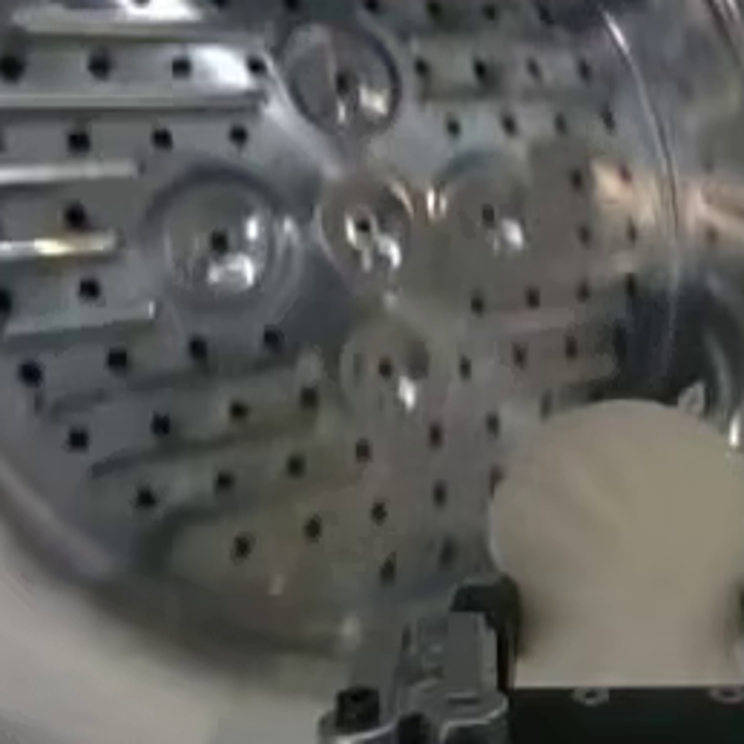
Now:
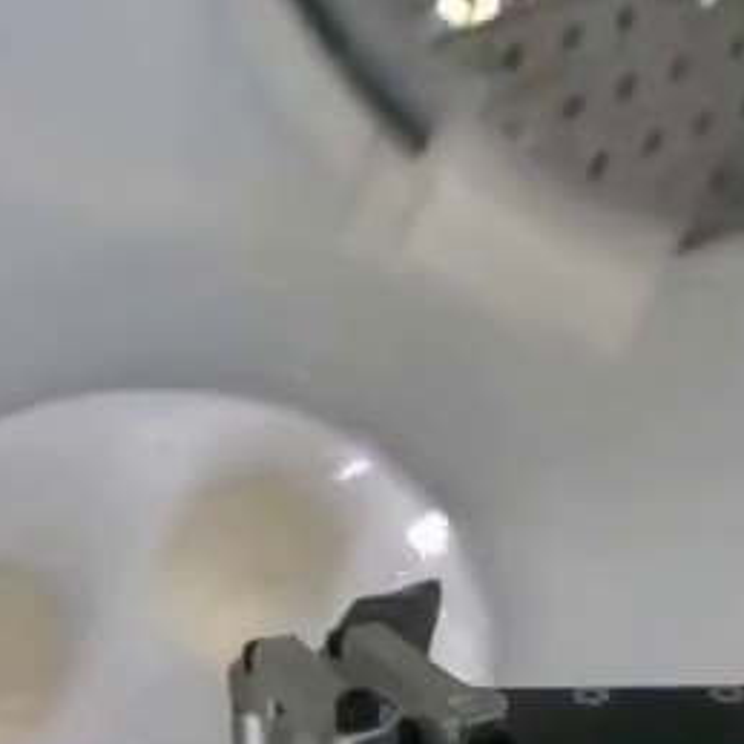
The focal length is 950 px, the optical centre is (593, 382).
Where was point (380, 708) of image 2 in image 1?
on the gripper
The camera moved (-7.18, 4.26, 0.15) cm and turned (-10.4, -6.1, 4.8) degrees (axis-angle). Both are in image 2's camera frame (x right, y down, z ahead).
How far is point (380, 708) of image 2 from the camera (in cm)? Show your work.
Match in image 1: it moves with the camera, so can't triangulate
Depth ≈ 15.5 cm
